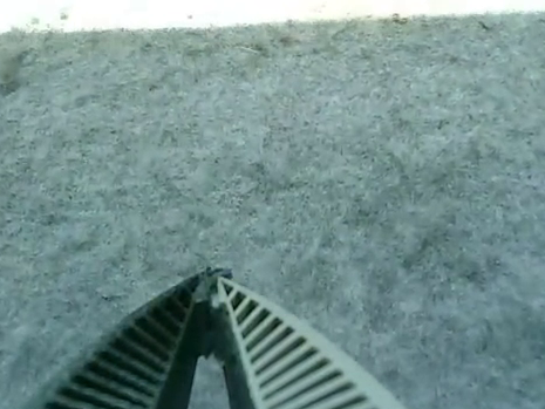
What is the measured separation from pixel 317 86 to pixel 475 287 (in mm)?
110

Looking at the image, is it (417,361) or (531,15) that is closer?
(417,361)

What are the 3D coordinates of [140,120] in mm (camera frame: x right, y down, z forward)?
(-58, -37, 229)

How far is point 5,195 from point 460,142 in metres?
0.188

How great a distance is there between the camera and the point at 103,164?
21.6 cm

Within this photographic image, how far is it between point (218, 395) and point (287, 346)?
0.262ft

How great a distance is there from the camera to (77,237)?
0.198 metres

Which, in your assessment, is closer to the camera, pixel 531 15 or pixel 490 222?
pixel 490 222

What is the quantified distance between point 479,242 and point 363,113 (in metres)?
0.073

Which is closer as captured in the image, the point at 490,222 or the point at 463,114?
the point at 490,222

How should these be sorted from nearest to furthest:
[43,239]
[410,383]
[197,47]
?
[410,383], [43,239], [197,47]

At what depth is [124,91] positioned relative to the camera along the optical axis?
0.779 ft

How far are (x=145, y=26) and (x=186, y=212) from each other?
0.112 m

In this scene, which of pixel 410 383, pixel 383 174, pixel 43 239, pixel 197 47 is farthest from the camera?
pixel 197 47

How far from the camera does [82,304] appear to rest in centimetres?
18.4

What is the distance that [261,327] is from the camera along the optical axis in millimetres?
109

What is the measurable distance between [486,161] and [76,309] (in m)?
0.171

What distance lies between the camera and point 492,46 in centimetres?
26.1

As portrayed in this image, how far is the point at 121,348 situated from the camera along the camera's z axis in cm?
9.9

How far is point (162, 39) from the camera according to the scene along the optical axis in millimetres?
257

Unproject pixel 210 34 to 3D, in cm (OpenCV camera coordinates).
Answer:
(-3.1, -8.4, 26.0)

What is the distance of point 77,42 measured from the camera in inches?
10.00

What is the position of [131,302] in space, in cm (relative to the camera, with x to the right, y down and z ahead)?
(-5.0, 3.5, 18.5)
